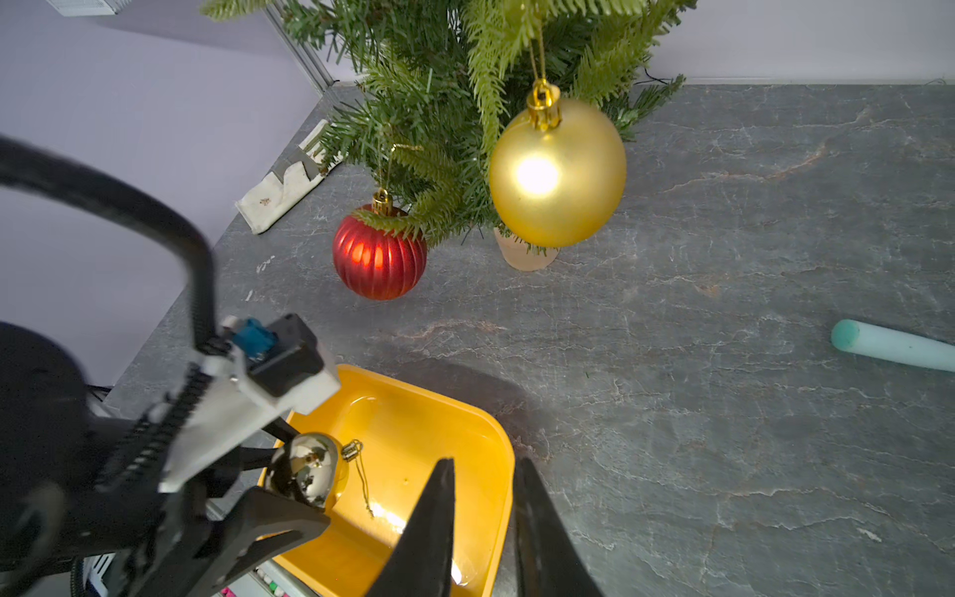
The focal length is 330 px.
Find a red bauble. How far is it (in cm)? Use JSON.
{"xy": [379, 262], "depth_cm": 19.5}
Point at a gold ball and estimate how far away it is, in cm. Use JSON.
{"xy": [558, 170], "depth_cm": 12.5}
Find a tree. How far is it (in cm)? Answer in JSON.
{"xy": [439, 54], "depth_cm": 19.4}
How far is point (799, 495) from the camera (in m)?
0.266
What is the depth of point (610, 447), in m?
0.316
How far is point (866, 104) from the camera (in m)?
0.393
